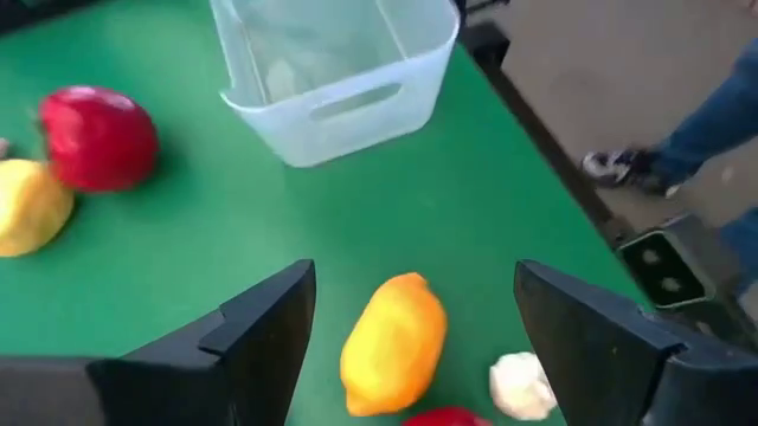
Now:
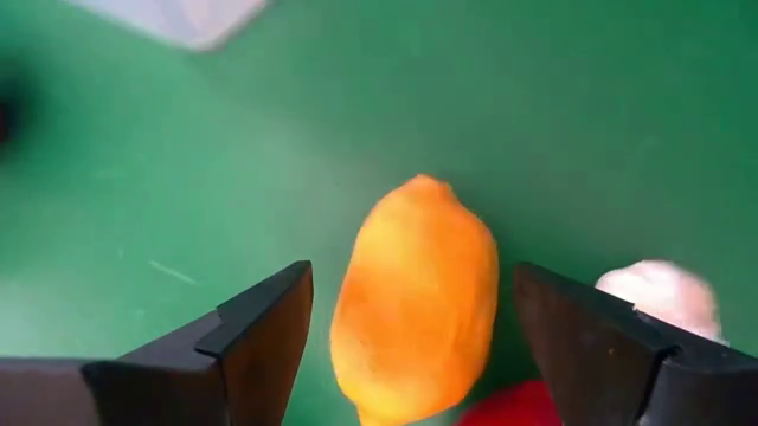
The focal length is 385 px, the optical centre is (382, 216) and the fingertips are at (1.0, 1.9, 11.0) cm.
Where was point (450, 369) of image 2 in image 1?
[412, 373]
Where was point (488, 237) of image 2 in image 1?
[443, 311]
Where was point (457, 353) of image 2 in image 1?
[419, 362]
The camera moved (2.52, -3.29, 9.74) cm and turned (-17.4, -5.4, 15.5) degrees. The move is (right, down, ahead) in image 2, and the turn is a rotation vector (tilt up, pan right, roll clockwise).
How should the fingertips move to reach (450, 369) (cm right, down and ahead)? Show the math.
Match in image 1: (412, 373)
Lens distortion: small
Without the rotation = (412, 373) rotated by (17.4, 5.4, -15.5) degrees = (469, 233)
Parallax in y = 233 - 369 = -136 px
Pixels from centre = 233 - 216 = 17 px
Depth = (focal length · move down - pixels from centre · move ahead) / parallax = (385 · (-3.29) - 17 · 9.74) / (-136) = (-1266.65 - 165.58) / (-136) = -1432.23 / (-136) = 10.5 cm
Right of the camera = (x - centre x) · depth / focal length = (450 - 382) · 10.5 / 385 = 1.9 cm
Down from the camera = (y - centre y) · depth / focal length = (369 - 216) · 10.5 / 385 = 4.2 cm
From the fingertips = (right, down, depth) - fingertips = (1.9, 4.2, 10.5) - (1.0, 1.9, 11.0) = (0.9, 2.3, -0.5) cm
Between the fingers? no
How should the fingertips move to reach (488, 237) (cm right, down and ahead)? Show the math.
Match in image 1: (443, 311)
Lens distortion: small
Without the rotation = (443, 311) rotated by (17.4, 5.4, -15.5) degrees = (487, 170)
Parallax in y = 170 - 237 = -67 px
Pixels from centre = 170 - 216 = -46 px
Depth = (focal length · move down - pixels from centre · move ahead) / parallax = (385 · (-3.29) - (-46) · 9.74) / (-67) = (-1266.65 - (-448.04)) / (-67) = -818.61 / (-67) = 12.2 cm
Right of the camera = (x - centre x) · depth / focal length = (488 - 382) · 12.2 / 385 = 3.4 cm
Down from the camera = (y - centre y) · depth / focal length = (237 - 216) · 12.2 / 385 = 0.7 cm
From the fingertips = (right, down, depth) - fingertips = (3.4, 0.7, 12.2) - (1.0, 1.9, 11.0) = (2.4, -1.2, 1.2) cm
Between the fingers? no
